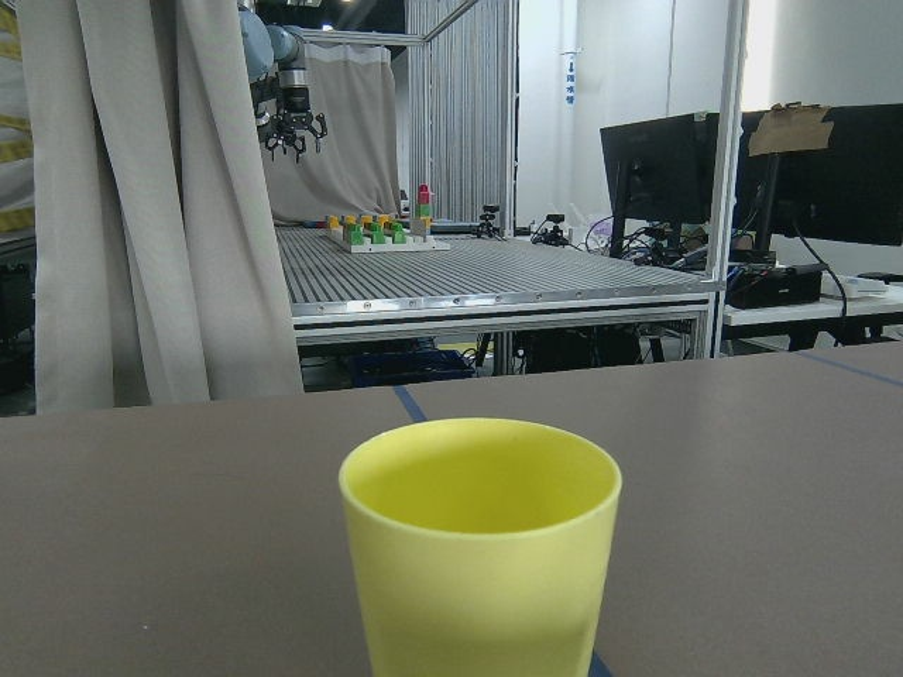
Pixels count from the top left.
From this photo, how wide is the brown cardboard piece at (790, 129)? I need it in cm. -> 10.9
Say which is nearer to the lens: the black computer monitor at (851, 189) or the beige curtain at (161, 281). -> beige curtain
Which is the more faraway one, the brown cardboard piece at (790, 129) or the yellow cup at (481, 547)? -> brown cardboard piece
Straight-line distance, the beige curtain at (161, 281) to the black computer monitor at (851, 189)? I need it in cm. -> 152.2
